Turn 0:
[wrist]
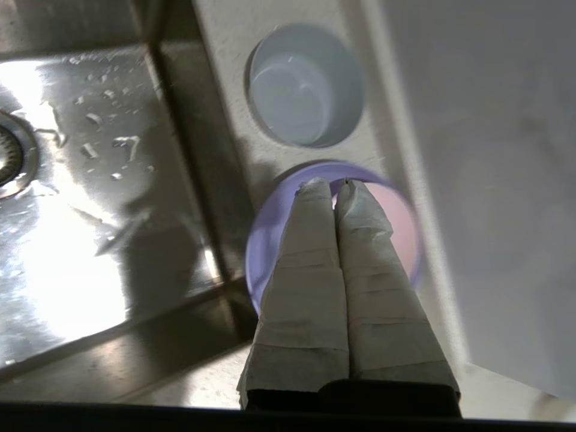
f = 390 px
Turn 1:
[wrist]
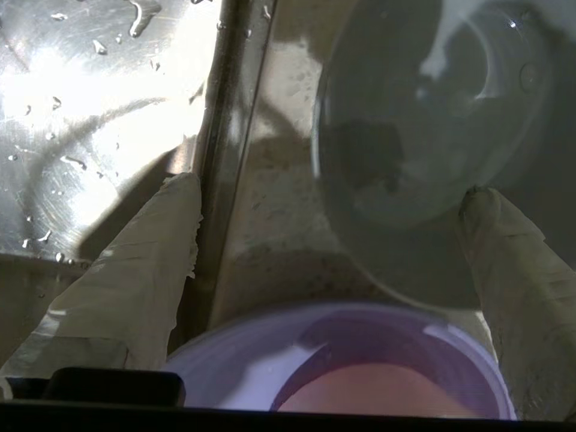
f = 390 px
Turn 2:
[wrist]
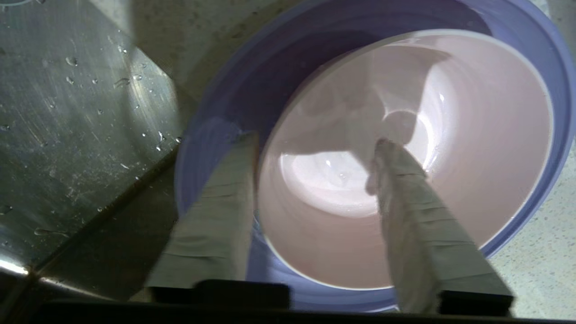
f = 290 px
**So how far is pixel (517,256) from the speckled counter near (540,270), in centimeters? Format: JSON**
{"estimate_cm": 3.2}

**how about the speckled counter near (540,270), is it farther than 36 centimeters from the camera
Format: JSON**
{"estimate": false}

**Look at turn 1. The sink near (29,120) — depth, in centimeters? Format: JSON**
{"estimate_cm": 32.5}

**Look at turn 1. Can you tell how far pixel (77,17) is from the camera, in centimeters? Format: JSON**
{"estimate_cm": 31.2}

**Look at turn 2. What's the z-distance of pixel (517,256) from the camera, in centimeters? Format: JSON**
{"estimate_cm": 23.3}

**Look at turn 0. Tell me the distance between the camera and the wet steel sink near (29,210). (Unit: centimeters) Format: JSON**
{"estimate_cm": 51.5}

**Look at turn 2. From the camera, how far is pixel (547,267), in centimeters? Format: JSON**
{"estimate_cm": 24.0}

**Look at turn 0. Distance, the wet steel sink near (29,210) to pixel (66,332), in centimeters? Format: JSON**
{"estimate_cm": 16.9}

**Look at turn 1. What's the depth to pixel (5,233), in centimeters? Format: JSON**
{"estimate_cm": 34.3}

